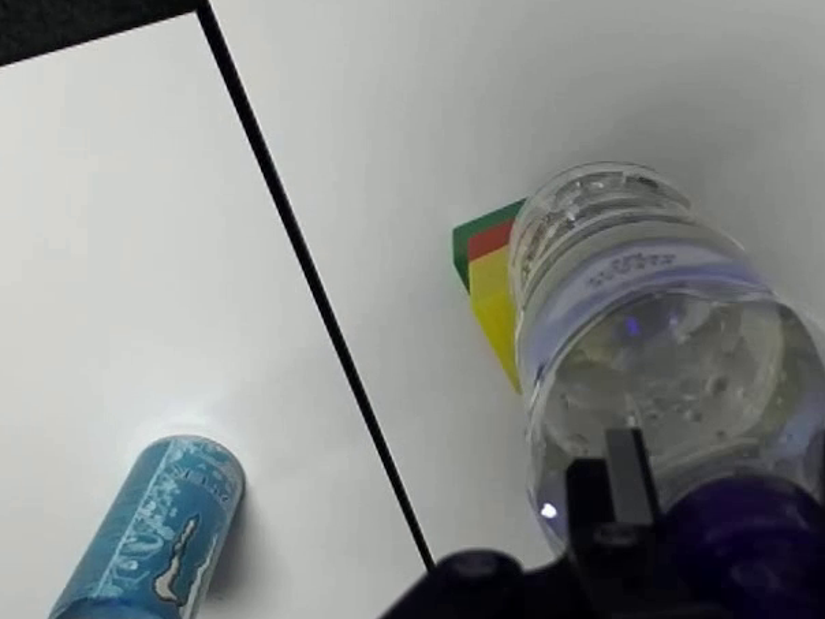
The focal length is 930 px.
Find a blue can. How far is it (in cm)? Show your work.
Position in the image: (144, 571)
Edge pixels: (84, 553), (203, 598)
Size in pixels = sqrt((203 - 84)^2 + (598 - 553)^2) = 127 px
True size: about 6.2 cm
Depth = focal length * true size / size in pixels = 930 * 6.2 / 127 = 45.4 cm
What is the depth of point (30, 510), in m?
0.590
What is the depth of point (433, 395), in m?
0.573
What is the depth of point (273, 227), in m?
0.515
